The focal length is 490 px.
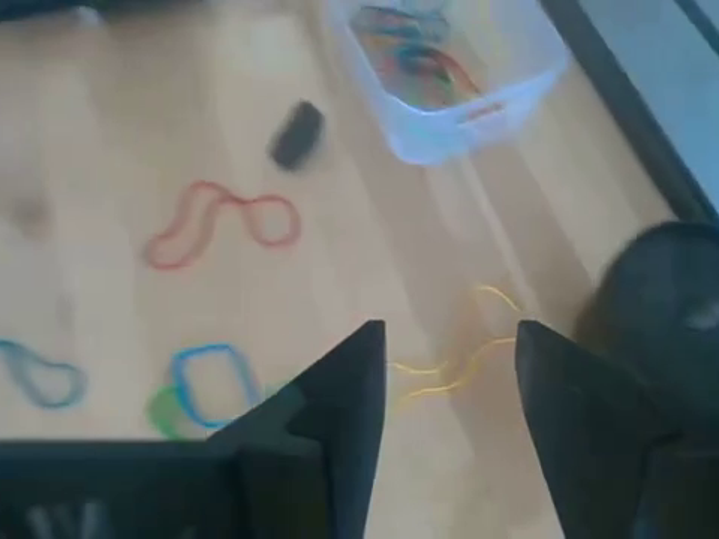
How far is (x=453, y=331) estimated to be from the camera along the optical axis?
361 millimetres

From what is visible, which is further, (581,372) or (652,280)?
(652,280)

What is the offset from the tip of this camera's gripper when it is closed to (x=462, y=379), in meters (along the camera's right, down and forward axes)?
(0.057, 0.062, 0.242)

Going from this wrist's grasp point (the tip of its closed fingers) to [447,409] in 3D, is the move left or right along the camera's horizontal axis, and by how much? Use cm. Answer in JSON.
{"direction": "right", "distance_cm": 4.4}

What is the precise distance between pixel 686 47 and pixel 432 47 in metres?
1.587

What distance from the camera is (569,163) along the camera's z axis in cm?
41.1

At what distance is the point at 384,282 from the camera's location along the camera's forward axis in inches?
14.70

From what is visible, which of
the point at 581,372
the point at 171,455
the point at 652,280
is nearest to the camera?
the point at 171,455

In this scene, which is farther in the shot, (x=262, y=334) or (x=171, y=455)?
(x=262, y=334)

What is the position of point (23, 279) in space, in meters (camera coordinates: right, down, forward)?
(-0.243, 0.007, 0.369)

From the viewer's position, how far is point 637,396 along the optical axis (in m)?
0.068

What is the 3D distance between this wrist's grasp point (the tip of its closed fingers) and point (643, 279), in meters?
0.237

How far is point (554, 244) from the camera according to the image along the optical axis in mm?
386

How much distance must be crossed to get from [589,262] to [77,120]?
1.429 ft

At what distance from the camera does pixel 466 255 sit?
382 mm

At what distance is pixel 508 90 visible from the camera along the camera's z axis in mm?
341

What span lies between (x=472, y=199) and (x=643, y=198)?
0.151m

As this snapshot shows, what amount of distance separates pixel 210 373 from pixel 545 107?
0.361 metres

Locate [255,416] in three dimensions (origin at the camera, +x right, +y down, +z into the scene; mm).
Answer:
(-14, 20, 66)

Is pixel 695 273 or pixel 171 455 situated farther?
pixel 695 273

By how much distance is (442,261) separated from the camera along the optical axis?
380 mm

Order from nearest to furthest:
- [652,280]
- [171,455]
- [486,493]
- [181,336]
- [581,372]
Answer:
[171,455], [581,372], [652,280], [486,493], [181,336]

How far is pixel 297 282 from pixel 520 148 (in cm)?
22.4

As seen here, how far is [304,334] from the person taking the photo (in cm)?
35.9

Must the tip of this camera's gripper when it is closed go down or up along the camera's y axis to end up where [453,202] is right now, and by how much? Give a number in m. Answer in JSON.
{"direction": "up", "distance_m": 0.073}

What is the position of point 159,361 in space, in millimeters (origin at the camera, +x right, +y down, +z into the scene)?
(-139, 64, 351)

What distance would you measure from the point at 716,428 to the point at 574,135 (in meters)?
0.416
